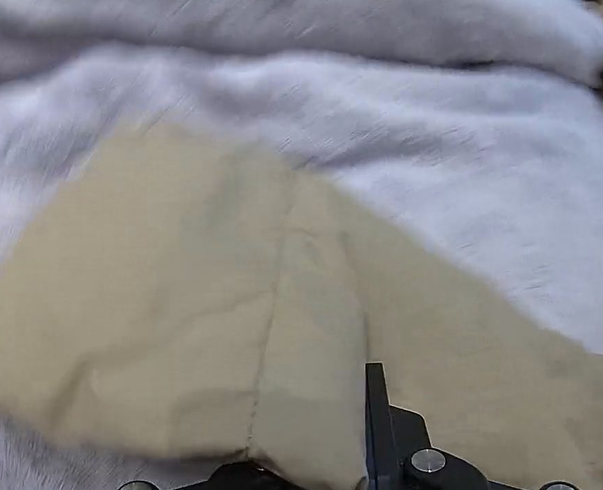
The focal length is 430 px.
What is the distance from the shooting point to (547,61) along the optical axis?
357 millimetres

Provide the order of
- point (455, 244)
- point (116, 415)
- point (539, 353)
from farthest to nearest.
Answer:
point (455, 244), point (539, 353), point (116, 415)

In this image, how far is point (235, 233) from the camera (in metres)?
0.135

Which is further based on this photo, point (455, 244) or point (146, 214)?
point (455, 244)

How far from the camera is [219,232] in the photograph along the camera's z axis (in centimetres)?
13.3

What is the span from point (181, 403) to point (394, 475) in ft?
0.172

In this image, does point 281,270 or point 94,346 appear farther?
point 281,270

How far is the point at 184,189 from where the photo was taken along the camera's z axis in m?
0.137

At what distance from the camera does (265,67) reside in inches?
8.36

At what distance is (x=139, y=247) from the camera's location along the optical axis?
0.392 feet

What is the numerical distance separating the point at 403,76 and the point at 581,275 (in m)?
0.158

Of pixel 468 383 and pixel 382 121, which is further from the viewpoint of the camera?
pixel 382 121

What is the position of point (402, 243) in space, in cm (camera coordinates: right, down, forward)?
(4.0, -0.1, 16.9)

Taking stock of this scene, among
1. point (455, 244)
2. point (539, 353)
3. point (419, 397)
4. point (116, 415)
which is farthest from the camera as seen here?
point (455, 244)

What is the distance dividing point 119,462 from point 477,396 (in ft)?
0.385

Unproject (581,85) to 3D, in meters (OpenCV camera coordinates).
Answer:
(0.317, -0.192, 0.395)

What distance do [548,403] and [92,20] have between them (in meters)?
0.297

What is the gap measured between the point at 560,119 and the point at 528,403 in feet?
0.894

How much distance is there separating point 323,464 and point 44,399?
7.1 centimetres

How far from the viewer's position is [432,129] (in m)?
0.227

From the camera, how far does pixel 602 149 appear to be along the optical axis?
313 mm

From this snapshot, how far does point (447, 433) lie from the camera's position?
12.0cm

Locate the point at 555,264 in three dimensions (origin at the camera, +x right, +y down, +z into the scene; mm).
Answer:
(136, 9, 202)
